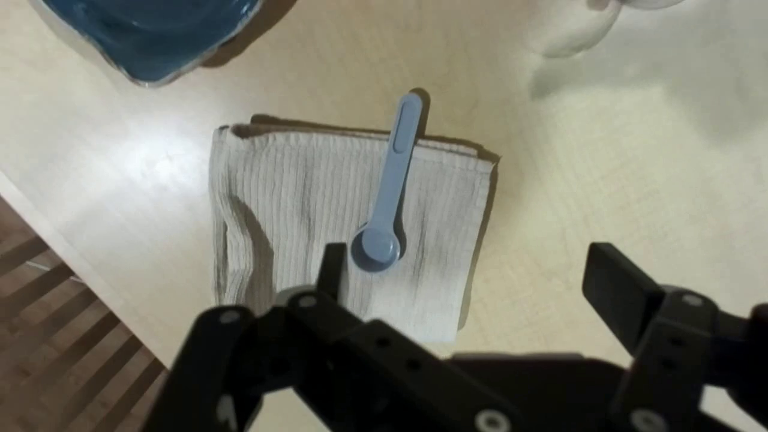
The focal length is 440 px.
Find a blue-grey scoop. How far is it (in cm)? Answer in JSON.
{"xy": [393, 177], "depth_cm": 34.5}
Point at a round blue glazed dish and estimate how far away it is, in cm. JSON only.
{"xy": [156, 33], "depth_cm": 31.5}
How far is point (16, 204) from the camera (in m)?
0.372
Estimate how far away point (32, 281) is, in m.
0.551
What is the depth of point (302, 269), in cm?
37.2
